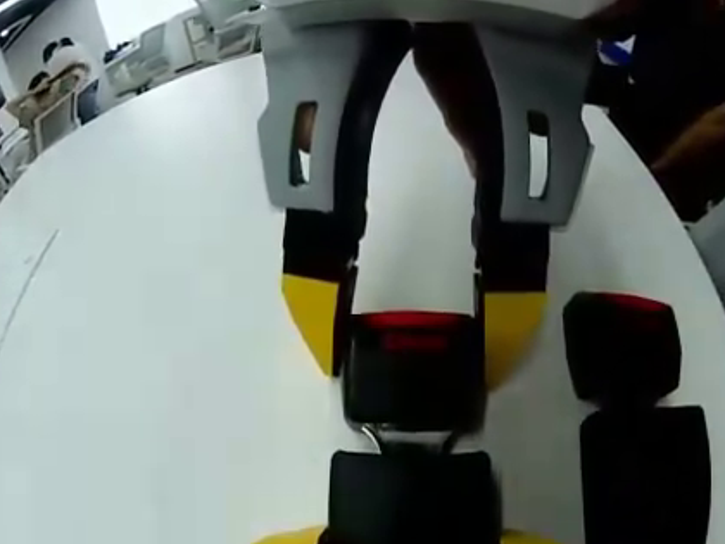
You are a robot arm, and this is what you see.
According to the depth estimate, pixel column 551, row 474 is 0.11 metres from the camera.
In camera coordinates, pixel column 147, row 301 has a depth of 0.19 metres.
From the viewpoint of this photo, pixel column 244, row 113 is 0.34 metres away.
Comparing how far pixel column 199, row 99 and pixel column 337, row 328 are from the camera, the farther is pixel column 199, row 99.
